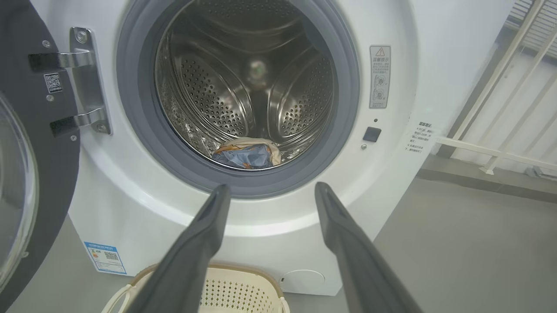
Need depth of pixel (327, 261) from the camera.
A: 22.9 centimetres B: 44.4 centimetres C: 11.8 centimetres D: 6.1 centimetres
B
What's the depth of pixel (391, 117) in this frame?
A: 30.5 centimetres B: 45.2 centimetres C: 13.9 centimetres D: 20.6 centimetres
A
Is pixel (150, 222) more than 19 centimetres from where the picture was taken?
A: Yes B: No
A
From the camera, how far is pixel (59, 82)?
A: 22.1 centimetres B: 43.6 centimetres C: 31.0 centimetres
A
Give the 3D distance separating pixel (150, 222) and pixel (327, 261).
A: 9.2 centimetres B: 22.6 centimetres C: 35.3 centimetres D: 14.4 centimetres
C
